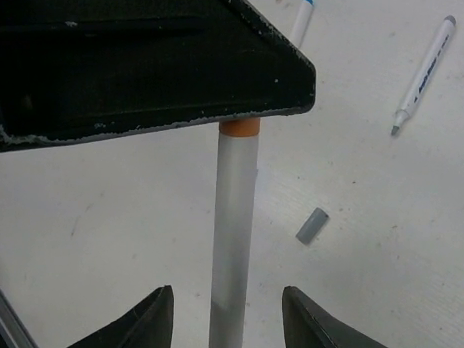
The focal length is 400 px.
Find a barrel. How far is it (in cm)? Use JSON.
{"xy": [234, 236], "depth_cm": 12.8}
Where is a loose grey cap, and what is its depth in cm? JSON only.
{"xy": [312, 226], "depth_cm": 32.7}
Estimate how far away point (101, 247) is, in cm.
42.3
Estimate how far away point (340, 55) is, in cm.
36.7
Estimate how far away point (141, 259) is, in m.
0.397
